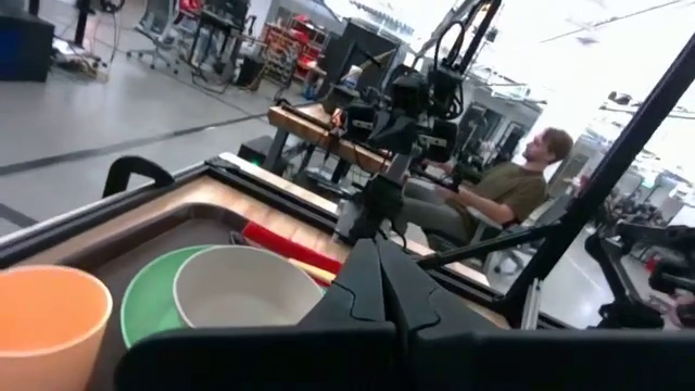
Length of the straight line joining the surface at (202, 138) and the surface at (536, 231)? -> 3.03m
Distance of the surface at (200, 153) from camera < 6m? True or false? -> true
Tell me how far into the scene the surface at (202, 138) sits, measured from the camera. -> 3.15m
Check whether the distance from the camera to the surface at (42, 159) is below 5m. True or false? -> true
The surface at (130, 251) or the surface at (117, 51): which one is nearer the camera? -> the surface at (130, 251)
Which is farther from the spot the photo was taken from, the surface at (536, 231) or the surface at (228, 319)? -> the surface at (536, 231)
